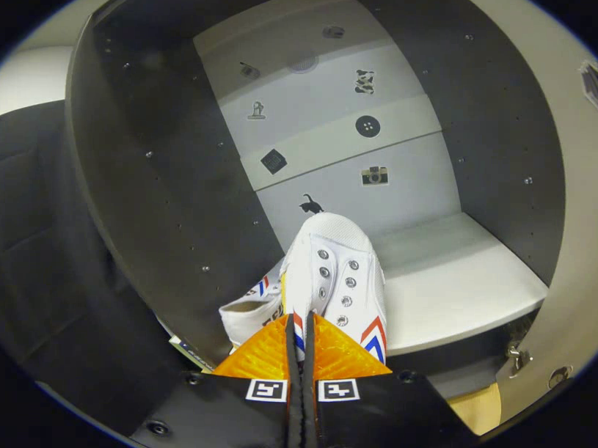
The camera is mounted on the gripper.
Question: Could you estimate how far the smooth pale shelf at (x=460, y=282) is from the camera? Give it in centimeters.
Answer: The camera is 20.7 centimeters from the smooth pale shelf at (x=460, y=282).

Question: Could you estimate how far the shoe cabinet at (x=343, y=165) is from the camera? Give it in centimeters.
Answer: The camera is 36.4 centimeters from the shoe cabinet at (x=343, y=165).

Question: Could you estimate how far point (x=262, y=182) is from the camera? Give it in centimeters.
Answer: The camera is 40.2 centimeters from point (x=262, y=182).

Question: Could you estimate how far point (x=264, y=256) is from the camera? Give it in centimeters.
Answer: The camera is 36.7 centimeters from point (x=264, y=256).

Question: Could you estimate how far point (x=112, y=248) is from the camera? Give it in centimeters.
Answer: The camera is 15.6 centimeters from point (x=112, y=248).

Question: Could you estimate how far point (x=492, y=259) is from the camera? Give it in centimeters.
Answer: The camera is 21.0 centimeters from point (x=492, y=259).

